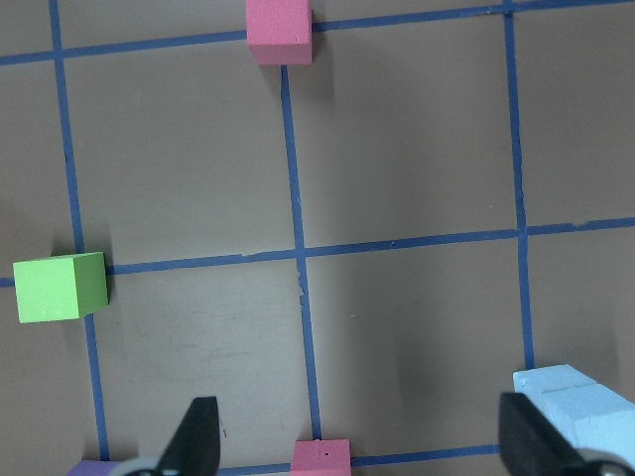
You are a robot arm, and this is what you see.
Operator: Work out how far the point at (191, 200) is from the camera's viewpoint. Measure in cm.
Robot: 49.9
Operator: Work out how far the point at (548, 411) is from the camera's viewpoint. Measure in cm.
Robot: 43.0
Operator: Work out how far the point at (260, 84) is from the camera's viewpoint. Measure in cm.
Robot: 49.1
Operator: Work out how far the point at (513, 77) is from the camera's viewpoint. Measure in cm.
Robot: 48.6
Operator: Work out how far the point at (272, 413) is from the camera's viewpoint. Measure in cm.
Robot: 51.1
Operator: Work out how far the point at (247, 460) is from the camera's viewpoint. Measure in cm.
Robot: 51.4
